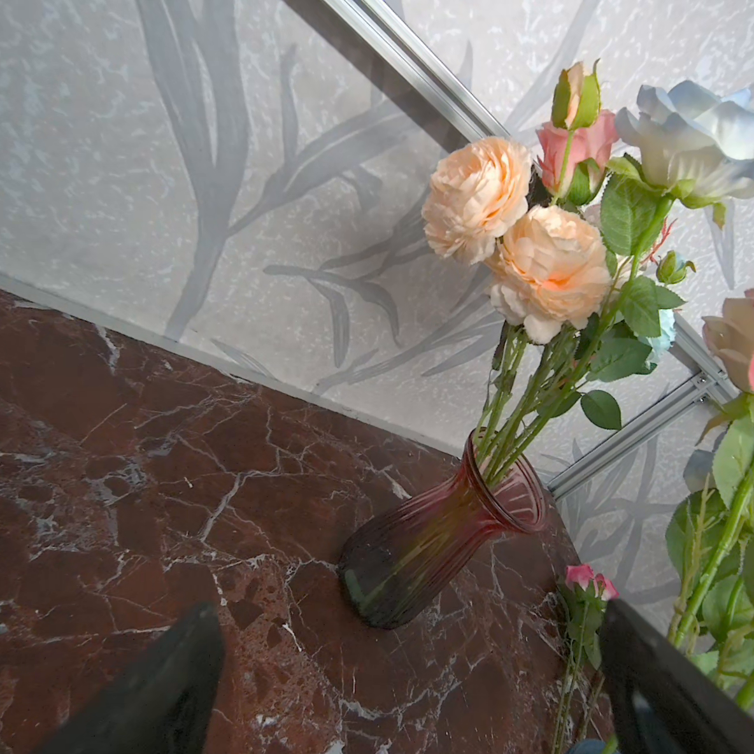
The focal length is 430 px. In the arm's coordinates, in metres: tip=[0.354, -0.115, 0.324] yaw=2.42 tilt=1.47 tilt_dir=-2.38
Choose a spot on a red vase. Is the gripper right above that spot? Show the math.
Red vase: at (436, 535)
Spot straight below the gripper: below the image
Offset right in the image ≈ 0.172 m
Offset up in the image ≈ 0.204 m
Image right, in the arm's axes = (cos(yaw), sin(yaw)) = (cos(2.42), sin(2.42)) = (-0.751, 0.661)
Image up, in the arm's axes = (-sin(yaw), cos(yaw)) = (-0.661, -0.751)
Move = offset right × image right + offset up × image up = 0.172 × (-0.751, 0.661) + 0.204 × (-0.661, -0.751) = (-0.264, -0.040) m
Target = tip + move = (0.354, -0.115) + (-0.264, -0.040) = (0.090, -0.155) m
Distance to move = √((-0.264)² + (-0.040)²) = 0.267 m
Lined up (within 0.02 m)? 0.267 ≥ 0.02, so no
